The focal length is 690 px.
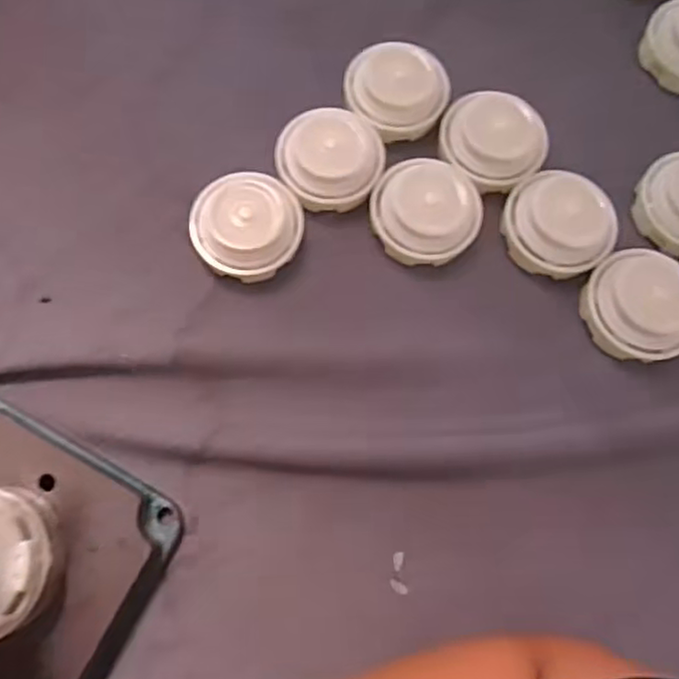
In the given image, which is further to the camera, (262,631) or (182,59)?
(182,59)

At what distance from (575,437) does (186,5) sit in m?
0.37

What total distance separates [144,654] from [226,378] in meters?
0.14

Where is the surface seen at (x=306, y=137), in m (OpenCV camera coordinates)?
(-0.020, -0.119, 0.398)

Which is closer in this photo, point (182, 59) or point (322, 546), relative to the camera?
point (322, 546)

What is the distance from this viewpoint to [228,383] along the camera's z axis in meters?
0.38

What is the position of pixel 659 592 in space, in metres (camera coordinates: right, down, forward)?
(0.161, 0.127, 0.371)

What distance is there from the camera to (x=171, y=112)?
425mm

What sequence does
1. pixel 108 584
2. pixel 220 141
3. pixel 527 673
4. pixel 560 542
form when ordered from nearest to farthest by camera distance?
pixel 527 673
pixel 108 584
pixel 560 542
pixel 220 141

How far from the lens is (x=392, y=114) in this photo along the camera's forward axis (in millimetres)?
416

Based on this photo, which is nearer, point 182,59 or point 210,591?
point 210,591

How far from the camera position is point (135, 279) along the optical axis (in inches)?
15.76

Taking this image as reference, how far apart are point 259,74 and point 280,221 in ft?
0.36

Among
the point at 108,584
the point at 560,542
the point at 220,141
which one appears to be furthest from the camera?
the point at 220,141

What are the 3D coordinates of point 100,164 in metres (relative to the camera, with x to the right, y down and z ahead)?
(-0.149, -0.110, 0.417)

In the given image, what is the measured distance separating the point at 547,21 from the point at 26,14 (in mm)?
356

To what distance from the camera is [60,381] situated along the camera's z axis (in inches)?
14.99

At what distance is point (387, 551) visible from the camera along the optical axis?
37.5 centimetres

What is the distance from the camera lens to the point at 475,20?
459 millimetres

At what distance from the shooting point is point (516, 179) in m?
0.41

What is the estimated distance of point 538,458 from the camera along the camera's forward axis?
0.38 metres

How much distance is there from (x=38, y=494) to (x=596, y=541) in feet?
0.93

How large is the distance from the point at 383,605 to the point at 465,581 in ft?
0.14
